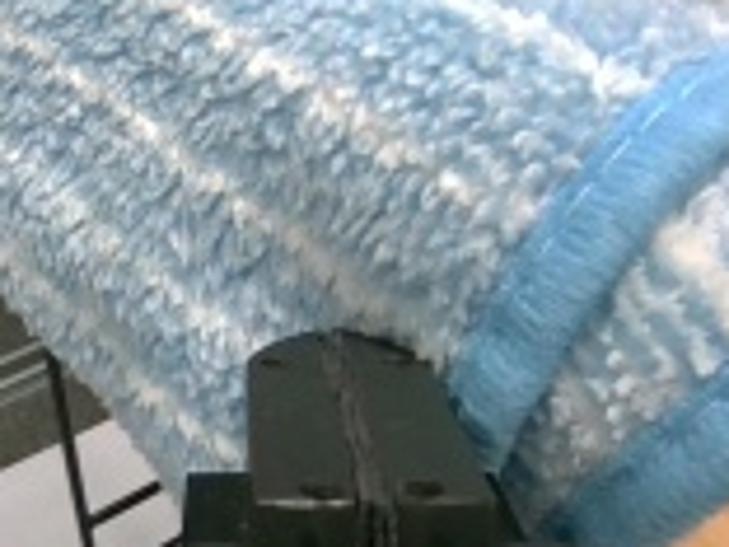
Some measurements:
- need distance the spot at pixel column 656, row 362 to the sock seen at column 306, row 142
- Approximately 5.2 cm.
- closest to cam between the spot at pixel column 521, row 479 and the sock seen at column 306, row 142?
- The spot at pixel column 521, row 479.
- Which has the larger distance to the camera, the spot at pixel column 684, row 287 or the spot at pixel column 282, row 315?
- The spot at pixel column 282, row 315 is farther.
